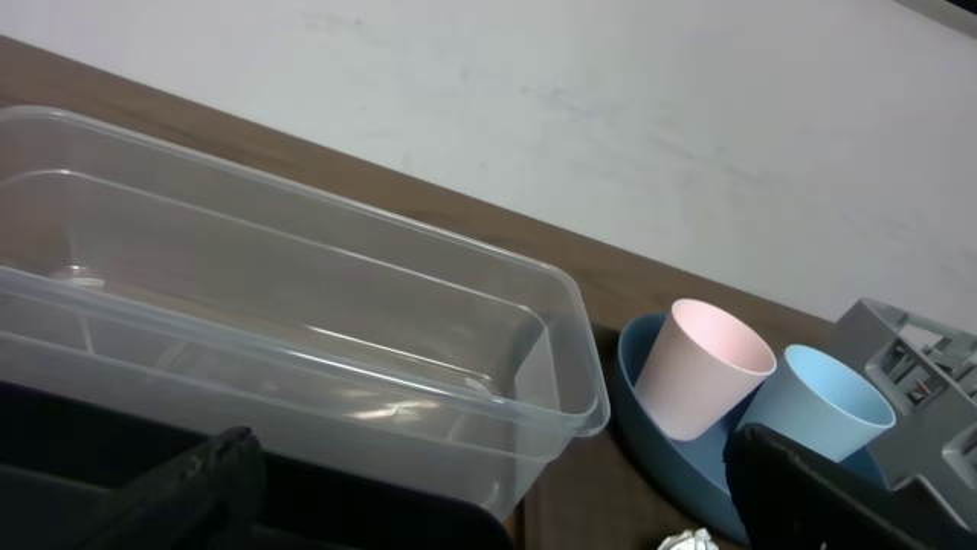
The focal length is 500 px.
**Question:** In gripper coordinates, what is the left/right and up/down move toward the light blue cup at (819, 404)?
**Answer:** right by 21.1 cm / down by 14.1 cm

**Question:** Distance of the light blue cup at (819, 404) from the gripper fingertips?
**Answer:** about 31.0 cm

